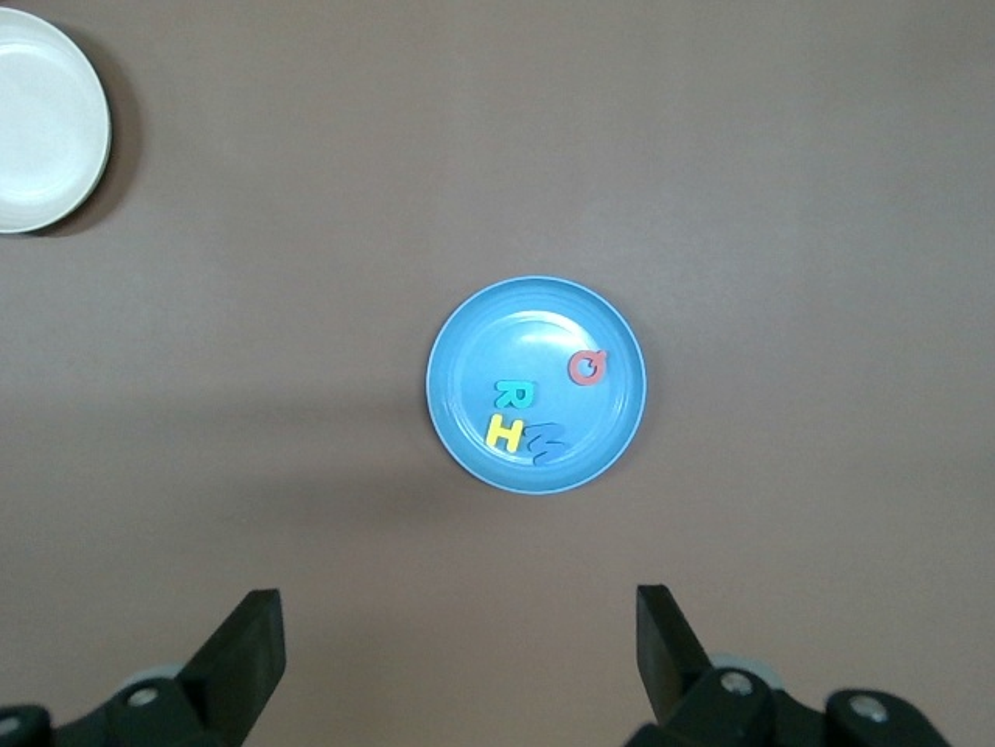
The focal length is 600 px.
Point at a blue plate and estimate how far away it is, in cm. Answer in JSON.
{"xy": [537, 369], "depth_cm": 55.9}
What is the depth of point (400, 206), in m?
0.56
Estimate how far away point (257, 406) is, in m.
0.58
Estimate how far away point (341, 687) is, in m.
0.60
